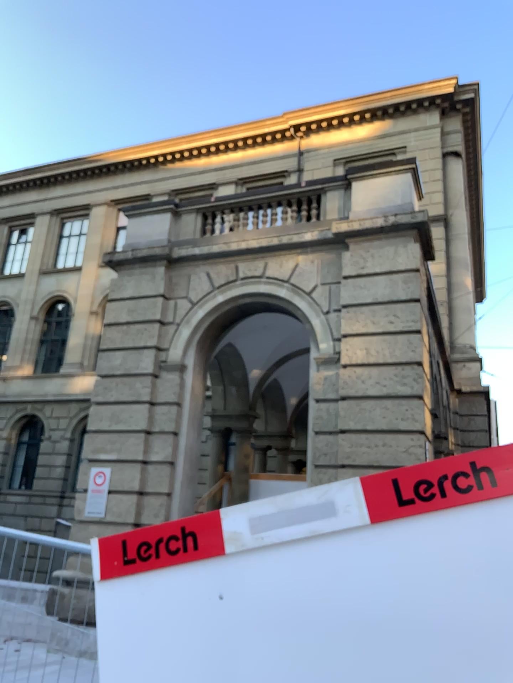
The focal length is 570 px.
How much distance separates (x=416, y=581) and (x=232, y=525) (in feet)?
2.02

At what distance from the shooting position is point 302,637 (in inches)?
70.5

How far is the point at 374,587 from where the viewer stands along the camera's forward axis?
1767 mm

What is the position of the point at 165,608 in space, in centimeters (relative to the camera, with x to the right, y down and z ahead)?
(-31, 94, 196)

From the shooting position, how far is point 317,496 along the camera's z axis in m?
1.89

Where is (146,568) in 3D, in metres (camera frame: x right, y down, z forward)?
(-0.38, 0.82, 2.00)

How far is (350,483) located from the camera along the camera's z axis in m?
1.88

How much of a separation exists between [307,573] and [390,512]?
13.2 inches

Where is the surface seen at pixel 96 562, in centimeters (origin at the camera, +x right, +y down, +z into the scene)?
(-57, 82, 207)

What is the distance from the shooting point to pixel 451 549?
1722 millimetres

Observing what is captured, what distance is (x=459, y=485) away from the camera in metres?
1.76

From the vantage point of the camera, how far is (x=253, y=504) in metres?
1.97

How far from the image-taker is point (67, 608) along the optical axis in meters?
2.41

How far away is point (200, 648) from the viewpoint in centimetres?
188
